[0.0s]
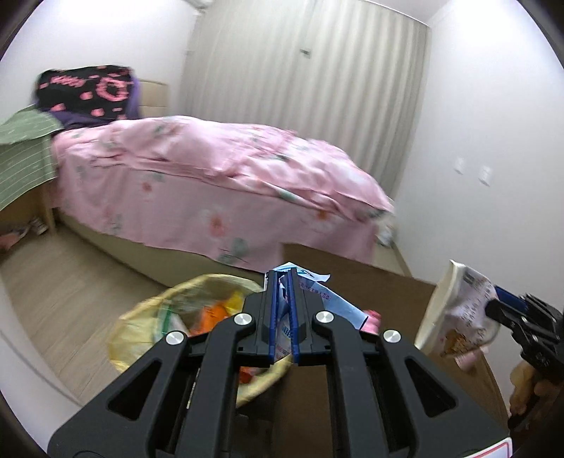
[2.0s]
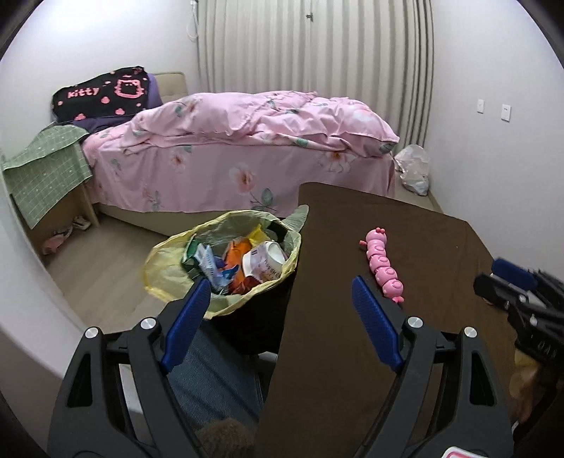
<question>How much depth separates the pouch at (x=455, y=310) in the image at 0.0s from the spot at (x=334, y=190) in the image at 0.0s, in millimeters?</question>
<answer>Looks like 443 millimetres.</answer>
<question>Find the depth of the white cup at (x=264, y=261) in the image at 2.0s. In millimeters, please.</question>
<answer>Maybe 352 millimetres.</answer>
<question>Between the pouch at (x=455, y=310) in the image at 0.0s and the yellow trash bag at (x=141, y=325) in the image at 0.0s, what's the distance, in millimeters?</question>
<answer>approx 358 millimetres</answer>
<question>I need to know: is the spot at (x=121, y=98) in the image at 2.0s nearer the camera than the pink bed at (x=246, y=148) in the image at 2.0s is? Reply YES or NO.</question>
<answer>NO.</answer>
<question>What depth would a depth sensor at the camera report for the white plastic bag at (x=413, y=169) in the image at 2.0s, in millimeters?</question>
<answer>It's about 1595 millimetres away.</answer>
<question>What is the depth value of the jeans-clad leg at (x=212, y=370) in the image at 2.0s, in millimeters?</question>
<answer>Estimated at 224 millimetres.</answer>
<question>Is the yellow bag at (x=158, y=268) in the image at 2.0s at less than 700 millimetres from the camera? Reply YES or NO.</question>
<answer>YES.</answer>
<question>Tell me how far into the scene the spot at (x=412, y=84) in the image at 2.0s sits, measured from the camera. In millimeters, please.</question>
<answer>It's 1559 millimetres away.</answer>
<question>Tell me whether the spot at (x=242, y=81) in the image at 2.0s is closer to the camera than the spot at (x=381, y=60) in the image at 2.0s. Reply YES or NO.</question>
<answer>NO.</answer>
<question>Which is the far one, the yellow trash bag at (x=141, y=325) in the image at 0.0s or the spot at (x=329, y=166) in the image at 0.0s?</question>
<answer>Farther: the spot at (x=329, y=166) in the image at 0.0s</answer>
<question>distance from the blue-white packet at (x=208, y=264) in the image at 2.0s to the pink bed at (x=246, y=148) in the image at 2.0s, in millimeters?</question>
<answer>That's roughly 461 millimetres.</answer>
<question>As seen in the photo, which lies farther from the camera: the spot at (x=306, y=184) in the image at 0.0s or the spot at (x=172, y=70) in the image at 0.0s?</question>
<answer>I'd go with the spot at (x=172, y=70) in the image at 0.0s.</answer>
